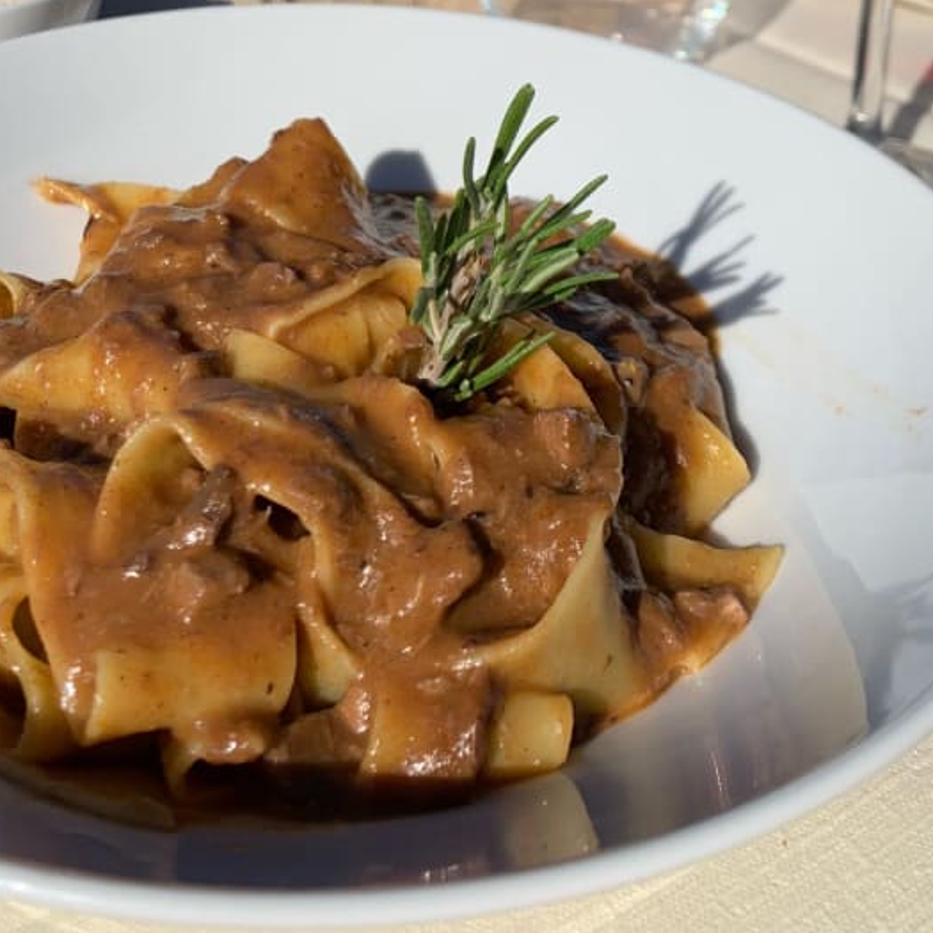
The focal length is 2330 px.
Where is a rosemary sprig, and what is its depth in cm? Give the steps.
Pixel: (496, 262)
Opposite edges: (450, 397), (553, 116)
Apparent size = √((553 − 450)² + (397 − 116)²) = 299 px
Real size ≈ 6.1 cm
Depth = focal length × real size / apparent size = 2330 × 6.1 / 299 = 47.5 cm
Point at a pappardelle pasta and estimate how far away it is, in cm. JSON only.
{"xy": [290, 503], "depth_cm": 43.6}
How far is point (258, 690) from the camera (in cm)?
42.8
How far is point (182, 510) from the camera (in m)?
0.441
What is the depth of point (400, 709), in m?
0.425
